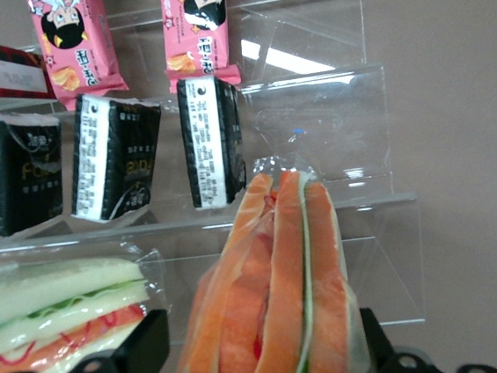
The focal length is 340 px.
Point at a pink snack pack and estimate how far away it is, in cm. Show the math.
Pixel: (67, 12)
Endpoints: (42, 49), (108, 29)
Apparent size = √((108 − 42)² + (49 − 29)²) = 69 px
Real size ≈ 5.1 cm
Depth = focal length × real size / apparent size = 340 × 5.1 / 69 = 25.1 cm
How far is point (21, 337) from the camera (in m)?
0.162
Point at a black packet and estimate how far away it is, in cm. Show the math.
Pixel: (116, 130)
Endpoints: (109, 220), (119, 99)
Apparent size = √((119 − 109)² + (220 − 99)²) = 121 px
Real size ≈ 7.3 cm
Depth = focal length × real size / apparent size = 340 × 7.3 / 121 = 20.5 cm
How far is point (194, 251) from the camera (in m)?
0.345
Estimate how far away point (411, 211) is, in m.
0.334
